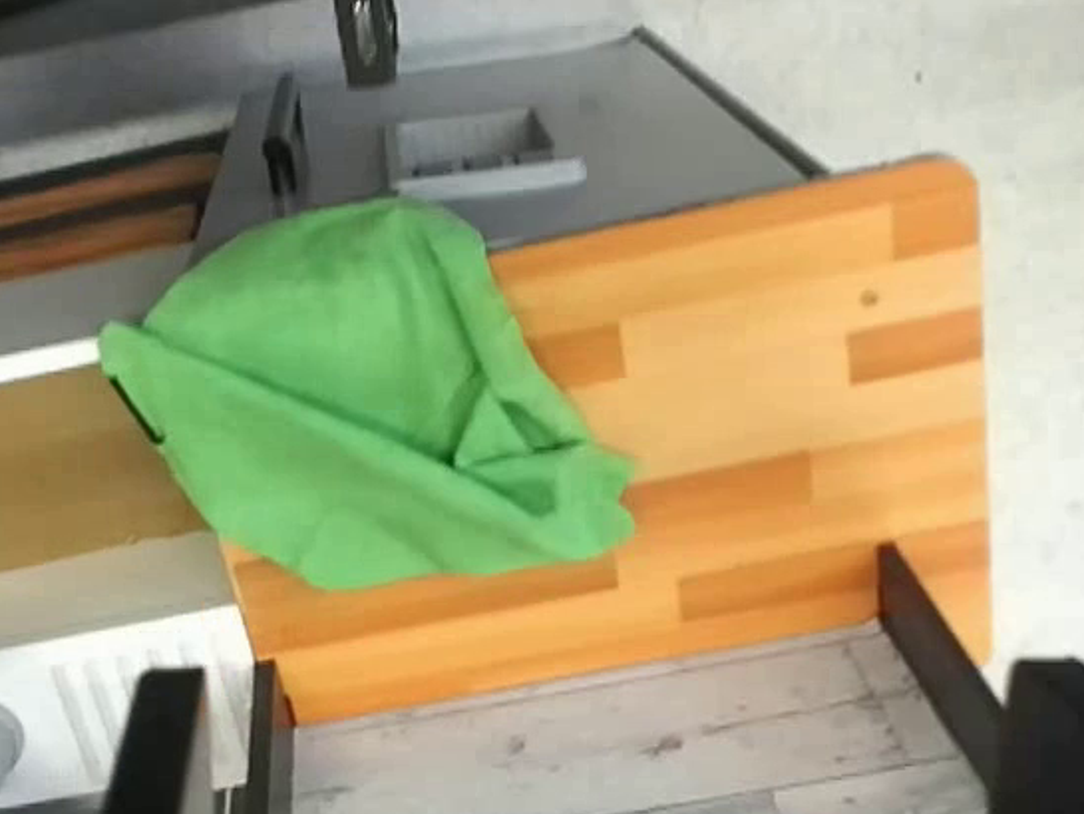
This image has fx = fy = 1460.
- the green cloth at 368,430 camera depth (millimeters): 694
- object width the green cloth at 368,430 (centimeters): 17.9
